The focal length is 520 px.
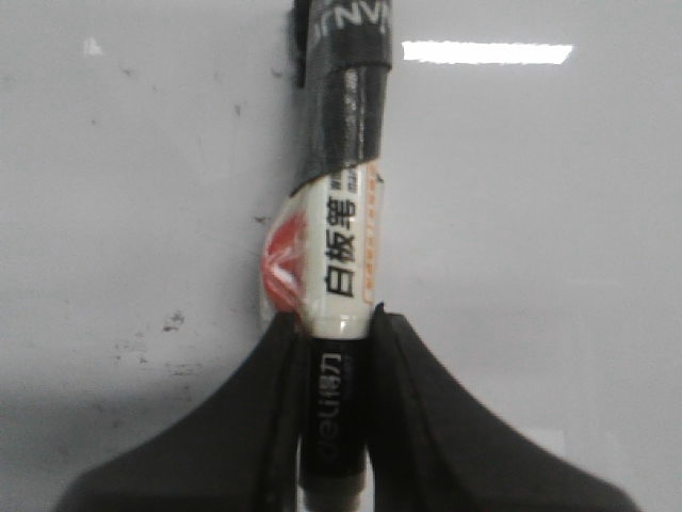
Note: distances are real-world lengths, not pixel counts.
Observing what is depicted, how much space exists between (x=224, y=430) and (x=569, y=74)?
12.2 cm

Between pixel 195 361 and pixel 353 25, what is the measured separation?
0.358ft

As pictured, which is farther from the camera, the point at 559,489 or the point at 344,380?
the point at 344,380

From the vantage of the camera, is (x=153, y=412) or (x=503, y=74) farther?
(x=153, y=412)

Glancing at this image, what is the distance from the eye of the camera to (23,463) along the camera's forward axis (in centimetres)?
17.5

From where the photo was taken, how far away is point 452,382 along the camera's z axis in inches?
3.68

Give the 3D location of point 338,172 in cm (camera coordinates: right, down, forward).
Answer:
(-0.1, -1.4, 12.1)

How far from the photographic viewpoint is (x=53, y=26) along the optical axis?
13.6 centimetres

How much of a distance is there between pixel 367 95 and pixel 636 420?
5.40 inches

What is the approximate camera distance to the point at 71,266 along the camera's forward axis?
15.5cm

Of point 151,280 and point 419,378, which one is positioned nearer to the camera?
point 419,378

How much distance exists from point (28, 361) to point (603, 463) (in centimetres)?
18.8

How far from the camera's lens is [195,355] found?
16.3 centimetres

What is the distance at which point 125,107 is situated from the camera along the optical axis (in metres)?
0.14

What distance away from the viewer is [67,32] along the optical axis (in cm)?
13.6

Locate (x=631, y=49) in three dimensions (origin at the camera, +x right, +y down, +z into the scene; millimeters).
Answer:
(75, -47, 137)

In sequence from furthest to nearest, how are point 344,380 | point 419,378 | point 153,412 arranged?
point 153,412 > point 344,380 > point 419,378

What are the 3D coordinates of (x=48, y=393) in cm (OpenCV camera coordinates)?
(-9.3, 5.1, 16.7)

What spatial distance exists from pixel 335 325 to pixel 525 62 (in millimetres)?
85

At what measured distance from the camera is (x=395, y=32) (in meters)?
0.14

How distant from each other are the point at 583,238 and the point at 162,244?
0.12m

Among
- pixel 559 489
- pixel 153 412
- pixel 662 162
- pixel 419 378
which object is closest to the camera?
pixel 559 489

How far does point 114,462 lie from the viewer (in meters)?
0.06
